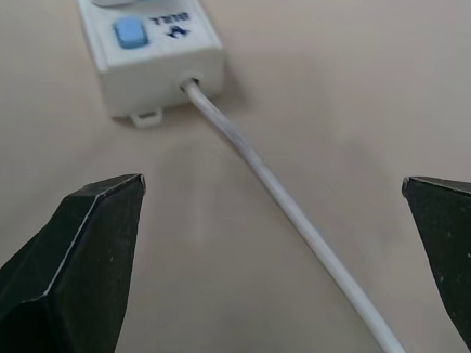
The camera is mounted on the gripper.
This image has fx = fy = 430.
For my lab report, what is the width of the small blue switch (inches)? Answer: 0.5 in
